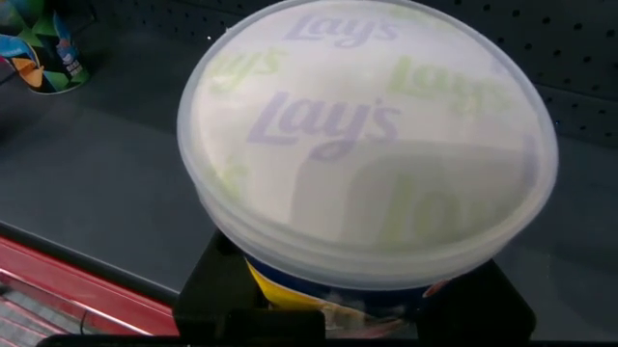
Where along the depth axis is the point at (201,46), counting from the camera?
A) 16.4 inches
B) 10.6 inches
A)
Tell me the distance between the camera and the point at (32,243).
A) 2.3 inches
B) 9.9 inches
C) 4.8 inches
B)
Determine whether the point at (70,79) is positioned farther from the camera than the point at (21,252).
A) No
B) Yes
B)
Would you say the point at (573,191) or the point at (124,239) is farther from the camera?
A) the point at (124,239)
B) the point at (573,191)
B)
